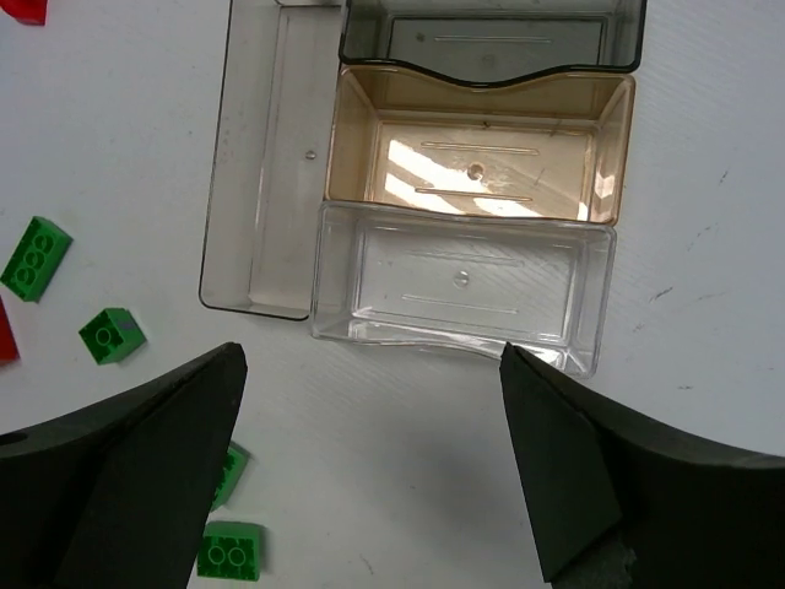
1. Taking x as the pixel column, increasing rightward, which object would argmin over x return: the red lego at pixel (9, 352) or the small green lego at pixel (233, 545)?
the red lego
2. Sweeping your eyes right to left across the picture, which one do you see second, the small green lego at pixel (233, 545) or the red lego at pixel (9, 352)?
the red lego
